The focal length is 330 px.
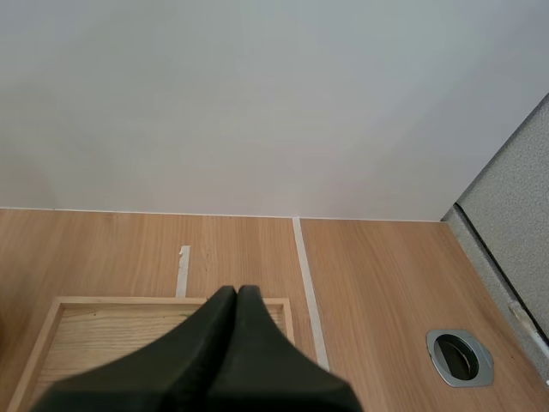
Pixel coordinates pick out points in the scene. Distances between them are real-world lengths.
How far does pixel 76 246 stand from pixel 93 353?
0.505 ft

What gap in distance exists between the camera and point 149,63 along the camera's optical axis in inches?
12.64

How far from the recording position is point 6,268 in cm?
39.6

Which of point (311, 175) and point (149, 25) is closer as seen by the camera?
point (149, 25)

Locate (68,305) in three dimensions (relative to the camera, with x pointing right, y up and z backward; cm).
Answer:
(-22.6, -10.5, -35.7)

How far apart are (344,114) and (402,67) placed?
0.077m

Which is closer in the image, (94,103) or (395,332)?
(94,103)

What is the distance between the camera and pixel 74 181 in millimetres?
430

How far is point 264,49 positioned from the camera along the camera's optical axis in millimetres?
321

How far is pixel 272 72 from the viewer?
13.40 inches

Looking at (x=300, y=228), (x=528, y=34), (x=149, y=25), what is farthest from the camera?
(x=300, y=228)

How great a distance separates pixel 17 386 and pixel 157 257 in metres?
0.188

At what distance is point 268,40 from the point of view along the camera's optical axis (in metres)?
0.315

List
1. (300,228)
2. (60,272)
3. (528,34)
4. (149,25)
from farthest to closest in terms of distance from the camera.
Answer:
(300,228), (60,272), (528,34), (149,25)

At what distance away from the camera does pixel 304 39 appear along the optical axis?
0.317 m

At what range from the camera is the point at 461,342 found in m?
0.417

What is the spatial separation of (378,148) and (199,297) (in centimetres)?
29.6

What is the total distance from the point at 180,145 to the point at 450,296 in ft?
1.369

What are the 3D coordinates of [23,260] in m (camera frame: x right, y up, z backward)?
(-0.312, -0.063, -0.406)

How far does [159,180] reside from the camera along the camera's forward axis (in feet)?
1.454

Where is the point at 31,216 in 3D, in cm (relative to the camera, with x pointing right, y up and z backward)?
(-33.7, -1.0, -45.2)

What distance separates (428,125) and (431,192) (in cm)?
13.7

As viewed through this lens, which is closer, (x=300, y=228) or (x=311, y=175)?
(x=311, y=175)
